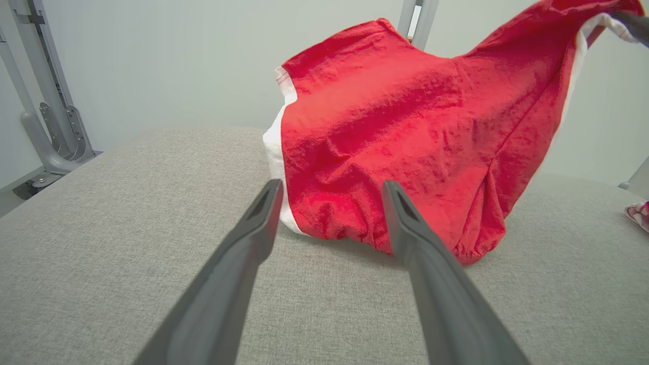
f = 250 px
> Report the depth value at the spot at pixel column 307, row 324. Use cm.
19.2 cm, roughly.
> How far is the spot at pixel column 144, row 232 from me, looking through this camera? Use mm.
About 240 mm.
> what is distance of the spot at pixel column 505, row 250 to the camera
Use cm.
Close to 27.5 cm.
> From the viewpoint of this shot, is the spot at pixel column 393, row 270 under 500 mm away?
Yes
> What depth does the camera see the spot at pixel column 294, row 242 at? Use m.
The camera is 0.250 m from the spot at pixel column 294, row 242.
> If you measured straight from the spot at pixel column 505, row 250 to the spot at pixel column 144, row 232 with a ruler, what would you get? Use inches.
Estimated: 15.2 in.
